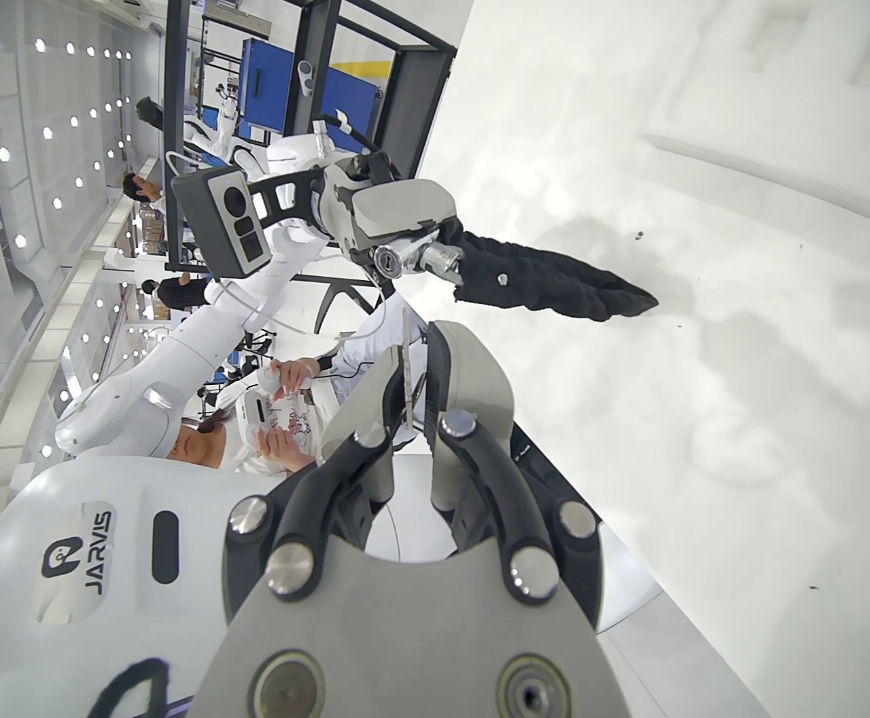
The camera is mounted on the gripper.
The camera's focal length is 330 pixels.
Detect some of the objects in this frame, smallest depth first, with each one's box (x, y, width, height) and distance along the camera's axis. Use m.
black metal frame: [164, 0, 293, 272], 0.981 m
black metal frame: [313, 279, 62, 55], 1.044 m
blue box: [239, 38, 139, 114], 1.422 m

